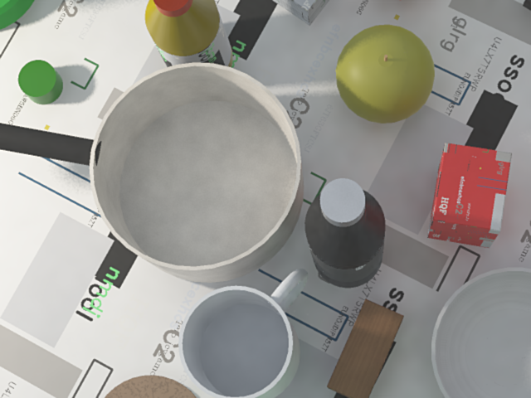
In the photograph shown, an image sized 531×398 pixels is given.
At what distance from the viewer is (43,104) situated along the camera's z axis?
1054 millimetres

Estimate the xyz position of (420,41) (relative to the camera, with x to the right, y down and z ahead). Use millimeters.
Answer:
(129, -132, 977)

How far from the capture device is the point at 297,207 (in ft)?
3.18

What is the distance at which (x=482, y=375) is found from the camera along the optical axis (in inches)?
38.23

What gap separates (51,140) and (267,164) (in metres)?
0.19

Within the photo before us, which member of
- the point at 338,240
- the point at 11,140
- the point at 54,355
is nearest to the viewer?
the point at 338,240

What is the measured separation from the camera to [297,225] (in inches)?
39.88

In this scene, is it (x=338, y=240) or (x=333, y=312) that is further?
(x=333, y=312)

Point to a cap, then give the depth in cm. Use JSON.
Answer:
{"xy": [40, 82], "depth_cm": 103.2}

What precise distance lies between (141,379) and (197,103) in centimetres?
24.6

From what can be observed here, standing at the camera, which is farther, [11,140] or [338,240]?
[11,140]

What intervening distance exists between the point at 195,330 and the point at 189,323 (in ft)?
0.12

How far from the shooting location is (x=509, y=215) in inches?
39.34

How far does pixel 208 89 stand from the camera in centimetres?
100.8

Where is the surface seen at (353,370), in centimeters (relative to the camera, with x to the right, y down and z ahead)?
(7.1, 13.8, 94.5)

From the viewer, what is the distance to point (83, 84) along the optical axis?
105.5 centimetres

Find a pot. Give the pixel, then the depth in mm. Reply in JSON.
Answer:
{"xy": [189, 170], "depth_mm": 1027}

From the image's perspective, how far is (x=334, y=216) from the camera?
0.78 metres

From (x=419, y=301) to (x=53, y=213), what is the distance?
32.8 cm
